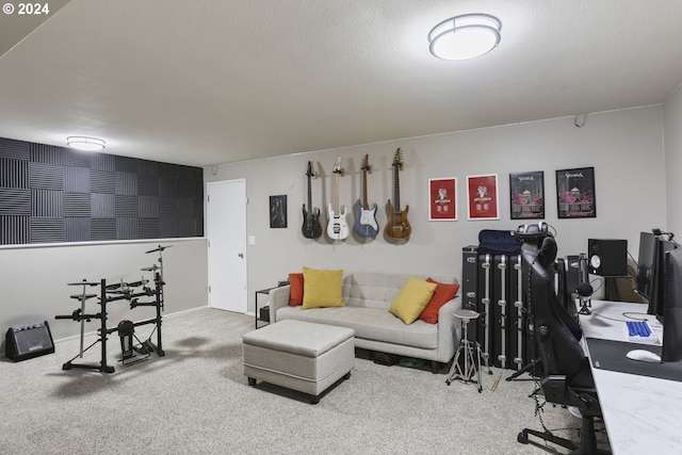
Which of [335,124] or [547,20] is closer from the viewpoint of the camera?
[547,20]

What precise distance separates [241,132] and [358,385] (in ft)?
9.21

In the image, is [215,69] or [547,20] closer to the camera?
[547,20]

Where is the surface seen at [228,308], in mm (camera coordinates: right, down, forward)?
(-1851, 1333, 5844)

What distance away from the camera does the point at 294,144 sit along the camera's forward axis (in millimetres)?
4477

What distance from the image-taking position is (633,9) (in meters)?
1.66

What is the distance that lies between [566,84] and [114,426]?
4.06 meters

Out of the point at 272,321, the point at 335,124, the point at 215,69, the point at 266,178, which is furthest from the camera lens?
the point at 266,178

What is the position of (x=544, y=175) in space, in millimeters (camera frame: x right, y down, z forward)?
(2004, -515, 3504)

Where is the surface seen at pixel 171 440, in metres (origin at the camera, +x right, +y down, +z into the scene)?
(-1.12, 1.40, 2.33)

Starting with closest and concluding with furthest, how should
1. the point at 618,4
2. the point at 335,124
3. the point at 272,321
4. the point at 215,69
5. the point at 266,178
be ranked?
1. the point at 618,4
2. the point at 215,69
3. the point at 335,124
4. the point at 272,321
5. the point at 266,178

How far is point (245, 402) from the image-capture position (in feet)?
9.27

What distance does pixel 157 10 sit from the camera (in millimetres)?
1630

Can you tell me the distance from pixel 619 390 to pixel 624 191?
2544mm

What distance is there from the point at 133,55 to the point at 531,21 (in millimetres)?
2173

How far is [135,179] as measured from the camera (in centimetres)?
517

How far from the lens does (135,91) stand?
8.57ft

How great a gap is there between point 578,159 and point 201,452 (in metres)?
3.90

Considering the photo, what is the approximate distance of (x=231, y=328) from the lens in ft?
15.9

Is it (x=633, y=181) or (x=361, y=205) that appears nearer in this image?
(x=633, y=181)

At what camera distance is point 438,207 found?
4.04m

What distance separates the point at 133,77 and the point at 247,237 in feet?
11.4

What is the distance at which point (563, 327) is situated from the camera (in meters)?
1.80
